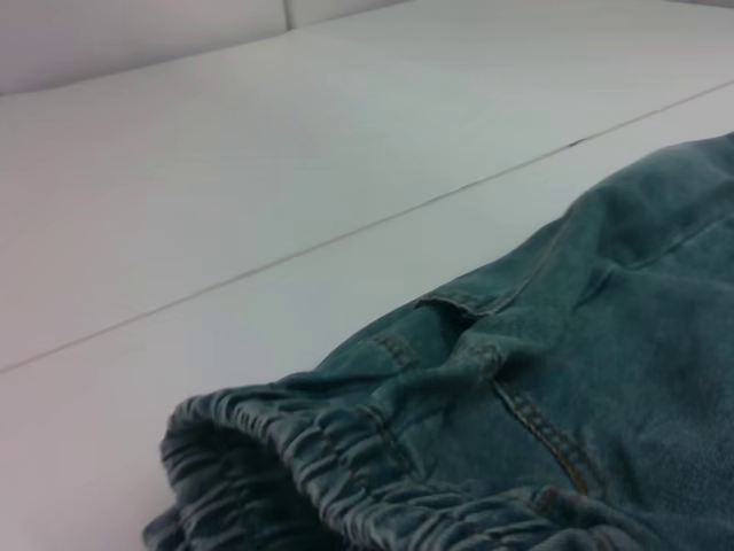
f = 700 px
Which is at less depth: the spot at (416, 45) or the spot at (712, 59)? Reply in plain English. Looking at the spot at (416, 45) and the spot at (712, 59), the camera sits closer to the spot at (712, 59).
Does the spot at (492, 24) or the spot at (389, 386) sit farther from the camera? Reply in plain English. In terms of distance to the camera, between the spot at (492, 24) and the spot at (389, 386) the larger belongs to the spot at (492, 24).
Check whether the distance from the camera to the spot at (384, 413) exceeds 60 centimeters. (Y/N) N.
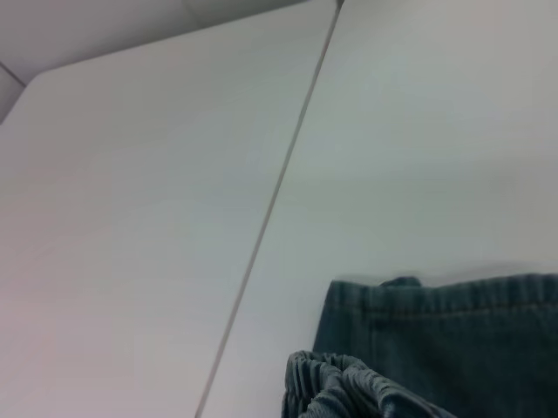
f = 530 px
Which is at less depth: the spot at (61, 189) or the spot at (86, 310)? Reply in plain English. Looking at the spot at (61, 189) and the spot at (86, 310), the camera sits closer to the spot at (86, 310).
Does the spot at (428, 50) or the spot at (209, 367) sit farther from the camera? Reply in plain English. In terms of distance to the camera, between the spot at (428, 50) and the spot at (209, 367) the larger belongs to the spot at (428, 50).
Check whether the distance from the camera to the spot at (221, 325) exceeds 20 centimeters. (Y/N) Y.
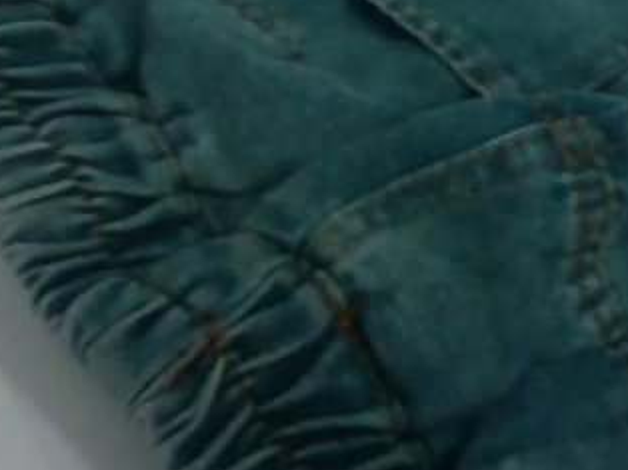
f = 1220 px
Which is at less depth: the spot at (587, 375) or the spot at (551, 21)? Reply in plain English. Looking at the spot at (587, 375) and the spot at (551, 21), the camera sits closer to the spot at (587, 375).
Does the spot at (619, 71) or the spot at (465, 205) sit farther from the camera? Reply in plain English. In terms of distance to the camera, between the spot at (619, 71) and the spot at (465, 205) the larger belongs to the spot at (619, 71).
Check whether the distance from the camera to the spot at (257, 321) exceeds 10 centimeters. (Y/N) Y.
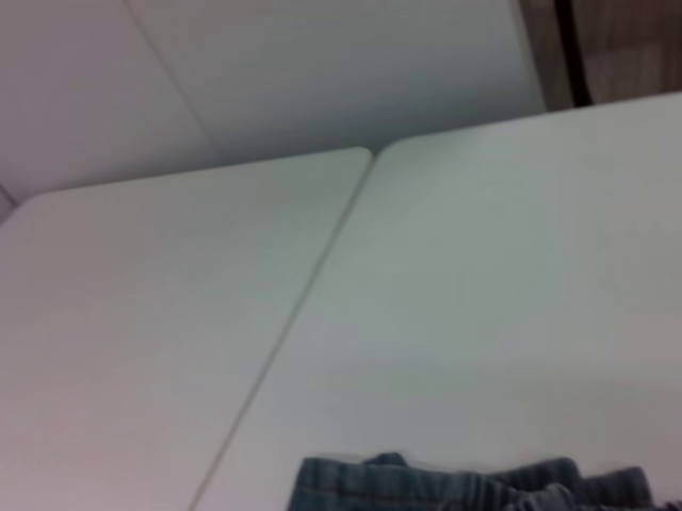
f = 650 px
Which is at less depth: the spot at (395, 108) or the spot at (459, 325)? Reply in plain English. Looking at the spot at (395, 108) and the spot at (459, 325), the camera sits closer to the spot at (459, 325).
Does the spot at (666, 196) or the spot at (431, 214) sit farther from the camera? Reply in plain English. In terms of distance to the camera, between the spot at (666, 196) and the spot at (431, 214) the larger belongs to the spot at (431, 214).
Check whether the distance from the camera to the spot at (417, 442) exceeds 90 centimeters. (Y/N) N.
